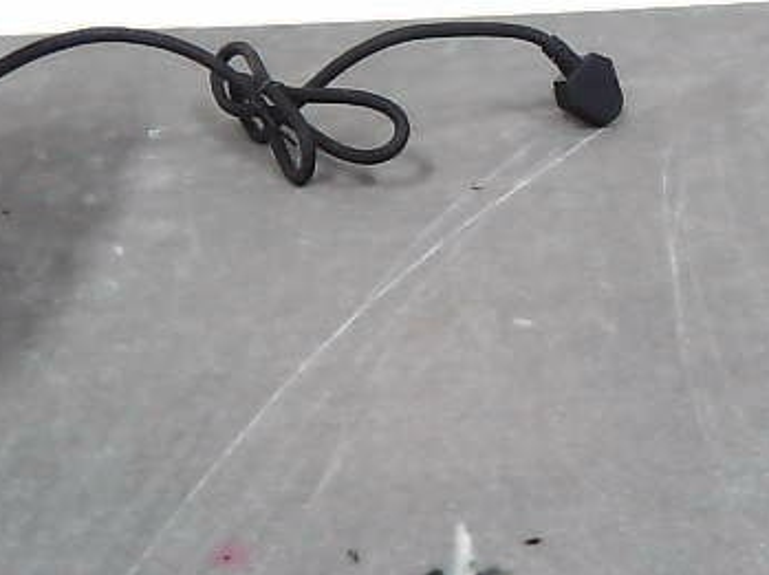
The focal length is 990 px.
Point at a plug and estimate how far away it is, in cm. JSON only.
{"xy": [591, 95], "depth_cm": 53.5}
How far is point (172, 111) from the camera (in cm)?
56.6
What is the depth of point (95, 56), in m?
0.64
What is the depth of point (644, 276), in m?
0.41
